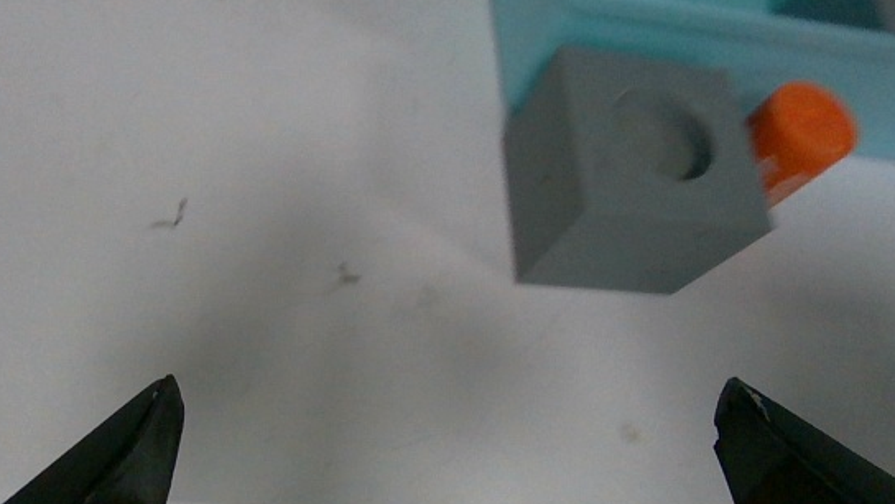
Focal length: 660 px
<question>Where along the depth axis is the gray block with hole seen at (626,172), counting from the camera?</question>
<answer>28.1 cm</answer>
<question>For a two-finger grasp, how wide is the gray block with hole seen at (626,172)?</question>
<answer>12.1 cm</answer>
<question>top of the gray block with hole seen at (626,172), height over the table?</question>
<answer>8.2 cm</answer>
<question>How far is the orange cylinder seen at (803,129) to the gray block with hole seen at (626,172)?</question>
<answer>10.9 cm</answer>
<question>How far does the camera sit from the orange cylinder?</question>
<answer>31.6 cm</answer>
